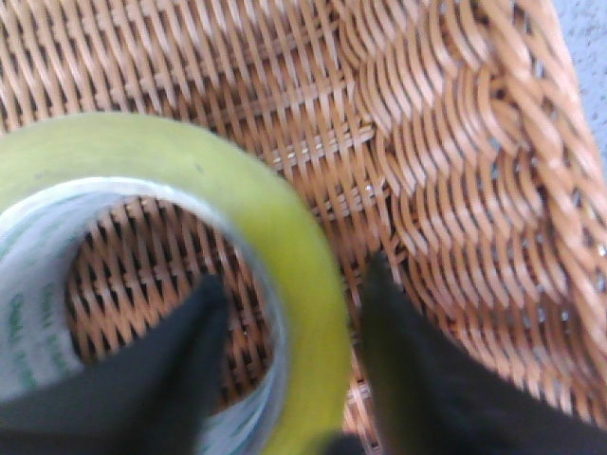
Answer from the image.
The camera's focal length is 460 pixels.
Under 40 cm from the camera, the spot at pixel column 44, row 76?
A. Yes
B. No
A.
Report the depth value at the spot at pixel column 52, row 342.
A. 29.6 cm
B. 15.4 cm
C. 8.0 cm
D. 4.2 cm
B.
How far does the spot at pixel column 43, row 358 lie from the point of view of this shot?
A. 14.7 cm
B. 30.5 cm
A.
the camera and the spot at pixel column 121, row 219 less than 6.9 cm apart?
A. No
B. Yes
A.
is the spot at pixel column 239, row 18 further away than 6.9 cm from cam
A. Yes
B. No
A.
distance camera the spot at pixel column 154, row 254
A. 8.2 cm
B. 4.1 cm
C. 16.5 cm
C.
